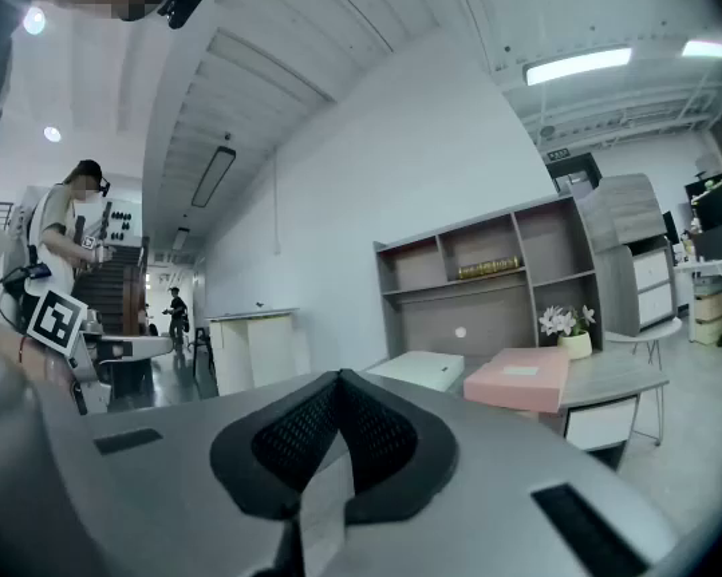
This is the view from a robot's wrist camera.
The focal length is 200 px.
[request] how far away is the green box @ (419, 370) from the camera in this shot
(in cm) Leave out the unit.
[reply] 65.4
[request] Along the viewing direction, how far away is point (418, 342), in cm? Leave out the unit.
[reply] 100.7
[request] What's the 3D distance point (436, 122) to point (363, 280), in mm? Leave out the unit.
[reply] 1015
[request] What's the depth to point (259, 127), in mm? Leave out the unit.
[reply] 1551
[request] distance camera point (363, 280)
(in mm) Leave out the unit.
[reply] 1215
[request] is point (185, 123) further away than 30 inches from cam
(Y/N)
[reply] Y
